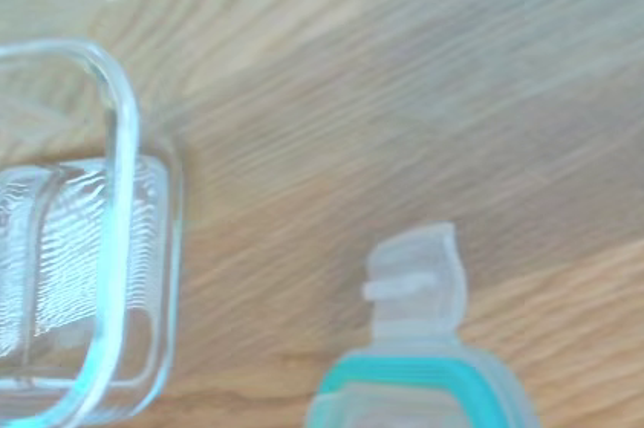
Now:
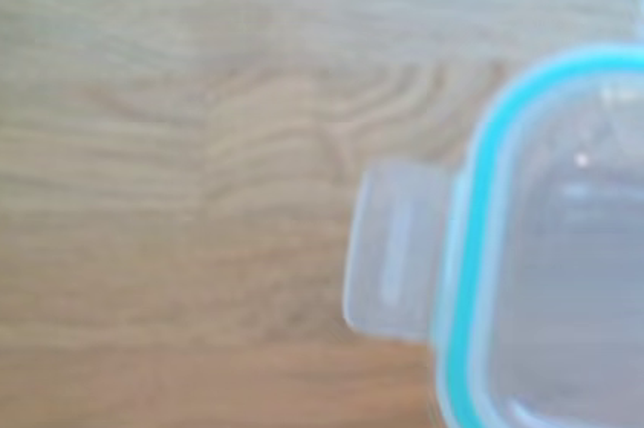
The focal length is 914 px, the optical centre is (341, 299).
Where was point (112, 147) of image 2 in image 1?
out of view
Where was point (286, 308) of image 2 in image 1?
out of view
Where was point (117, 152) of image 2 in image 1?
out of view
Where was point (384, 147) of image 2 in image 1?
out of view
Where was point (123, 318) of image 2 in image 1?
out of view
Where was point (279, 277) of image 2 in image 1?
out of view
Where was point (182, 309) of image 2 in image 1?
out of view
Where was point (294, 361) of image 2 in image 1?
out of view
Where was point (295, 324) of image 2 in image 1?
out of view
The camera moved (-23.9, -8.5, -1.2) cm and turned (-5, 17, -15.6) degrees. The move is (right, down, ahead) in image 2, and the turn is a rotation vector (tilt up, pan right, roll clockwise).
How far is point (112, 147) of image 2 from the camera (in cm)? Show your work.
Match in image 1: out of view, so can't triangulate
Depth by eye ≈ 32.2 cm
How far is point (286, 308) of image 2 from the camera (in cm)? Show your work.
Match in image 1: out of view, so can't triangulate
Depth by eye ≈ 30.6 cm
